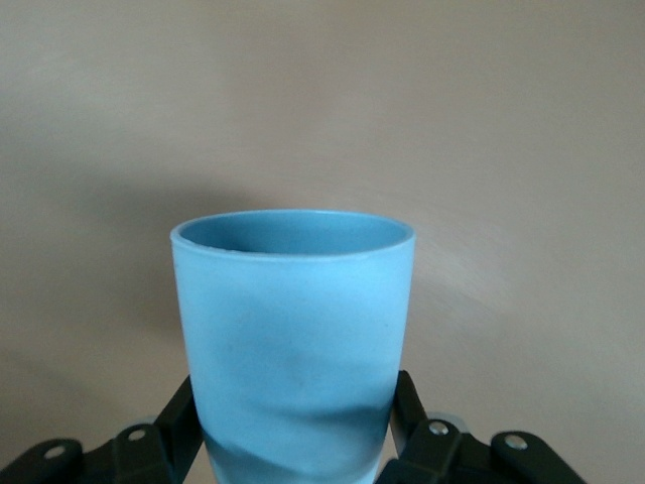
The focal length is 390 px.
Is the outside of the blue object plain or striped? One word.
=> Plain
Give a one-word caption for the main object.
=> Cup
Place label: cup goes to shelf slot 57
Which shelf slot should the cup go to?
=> The cup should go to shelf slot 57.
What's the distance to the point at x=94, y=359 from the camera position?
=> ~270 millimeters
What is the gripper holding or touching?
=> The gripper's black fingers are on either side of a blue cup, apparently holding it.
How much farther into the scene does the point at x=50, y=400 lie than the cup at x=293, y=334?
=> ~163 millimeters
Estimate how far the point at x=50, y=400 lies from the cup at x=293, y=334 in the physical scene.
=> ~259 millimeters
Which is at a greater distance from the camera, the point at x=400, y=252 or the point at x=346, y=29?
=> the point at x=346, y=29
